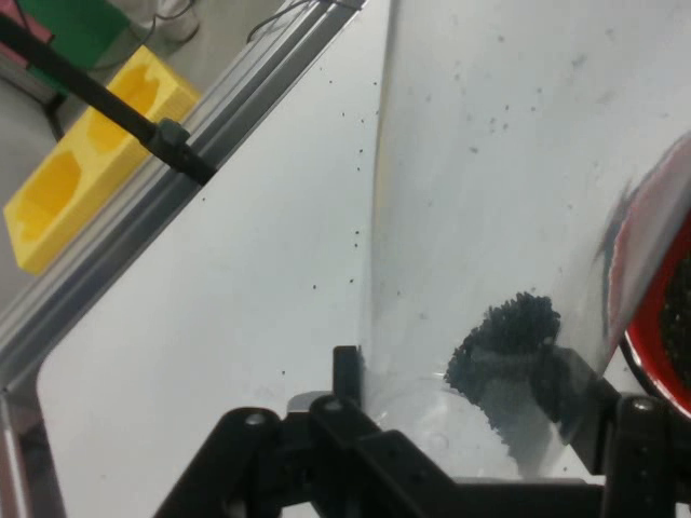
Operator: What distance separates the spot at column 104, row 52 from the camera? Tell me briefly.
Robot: Close to 218.8 cm.
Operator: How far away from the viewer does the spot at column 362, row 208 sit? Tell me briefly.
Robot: I'd say 50.0 cm.
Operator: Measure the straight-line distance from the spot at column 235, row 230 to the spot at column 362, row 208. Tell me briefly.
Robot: About 13.3 cm.
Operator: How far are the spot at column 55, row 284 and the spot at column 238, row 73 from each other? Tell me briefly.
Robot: Looks like 32.4 cm.
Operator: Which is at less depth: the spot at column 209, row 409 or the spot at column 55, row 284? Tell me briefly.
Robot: The spot at column 209, row 409 sits closer.
